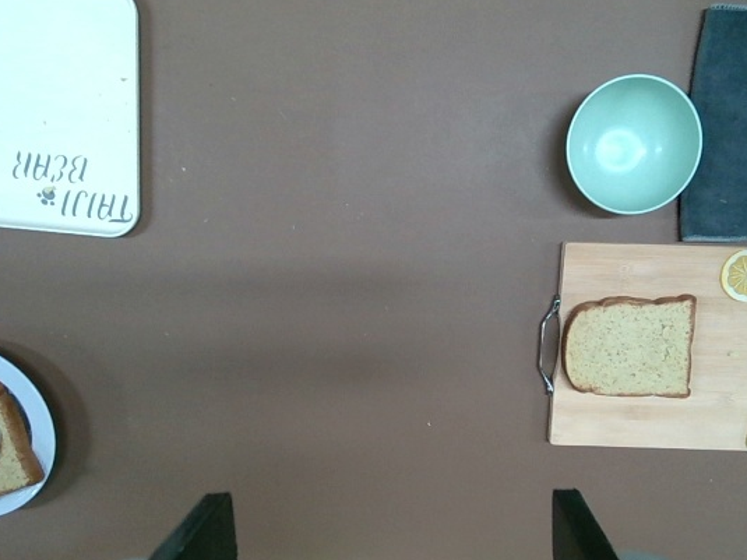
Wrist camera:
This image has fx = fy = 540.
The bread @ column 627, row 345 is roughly 14.7 cm across.
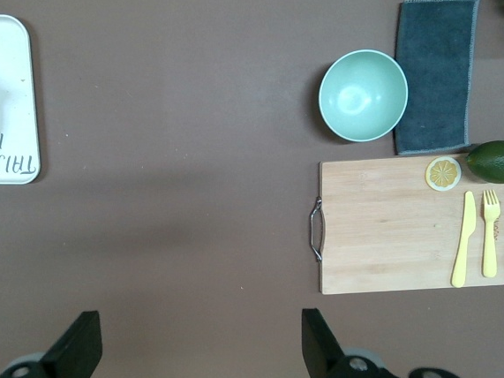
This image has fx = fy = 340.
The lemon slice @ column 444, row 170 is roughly 5.9 cm across.
